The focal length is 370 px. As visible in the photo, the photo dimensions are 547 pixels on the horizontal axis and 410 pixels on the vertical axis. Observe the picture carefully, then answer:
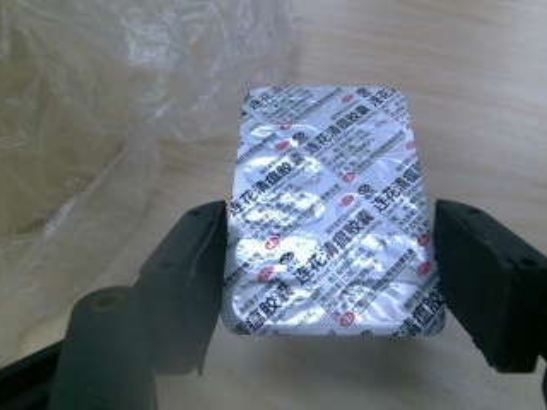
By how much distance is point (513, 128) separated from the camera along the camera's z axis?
6.64 inches

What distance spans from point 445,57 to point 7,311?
24.0 centimetres

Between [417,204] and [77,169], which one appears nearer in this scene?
[417,204]

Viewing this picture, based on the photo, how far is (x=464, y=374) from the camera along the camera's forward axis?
0.386 feet

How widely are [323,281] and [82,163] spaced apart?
12.2 cm

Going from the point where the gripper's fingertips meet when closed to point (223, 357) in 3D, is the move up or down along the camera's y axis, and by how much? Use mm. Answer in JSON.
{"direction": "down", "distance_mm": 46}

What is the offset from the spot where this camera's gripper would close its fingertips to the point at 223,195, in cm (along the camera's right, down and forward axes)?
(-3.9, -1.3, 5.9)

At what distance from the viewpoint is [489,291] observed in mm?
70

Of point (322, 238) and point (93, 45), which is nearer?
point (322, 238)

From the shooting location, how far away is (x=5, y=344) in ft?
0.474

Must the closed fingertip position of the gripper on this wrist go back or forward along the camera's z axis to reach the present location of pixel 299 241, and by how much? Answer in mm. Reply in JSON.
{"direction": "back", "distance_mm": 18}

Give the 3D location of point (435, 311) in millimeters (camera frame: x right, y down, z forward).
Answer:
(38, 25, 85)

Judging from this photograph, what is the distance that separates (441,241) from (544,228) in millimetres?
84

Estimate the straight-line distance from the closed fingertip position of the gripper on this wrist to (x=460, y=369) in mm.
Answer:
66

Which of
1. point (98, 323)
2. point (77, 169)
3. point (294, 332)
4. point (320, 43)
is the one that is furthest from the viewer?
point (320, 43)

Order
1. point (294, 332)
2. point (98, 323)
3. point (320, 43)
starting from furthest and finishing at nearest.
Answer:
point (320, 43) > point (294, 332) > point (98, 323)

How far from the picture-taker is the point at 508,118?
0.172 metres

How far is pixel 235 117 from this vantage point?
17.7cm

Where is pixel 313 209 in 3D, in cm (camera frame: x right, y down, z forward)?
(1.1, 0.1, 9.7)

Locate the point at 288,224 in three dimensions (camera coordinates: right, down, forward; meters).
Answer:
(0.004, 0.005, 0.096)

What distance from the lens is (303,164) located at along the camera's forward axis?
105 millimetres

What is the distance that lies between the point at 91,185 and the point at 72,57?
0.054 m

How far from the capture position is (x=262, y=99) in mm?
131

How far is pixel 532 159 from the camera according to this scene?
6.22 inches

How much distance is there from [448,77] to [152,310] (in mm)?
190

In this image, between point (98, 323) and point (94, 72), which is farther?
point (94, 72)

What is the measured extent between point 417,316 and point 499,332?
0.063 feet
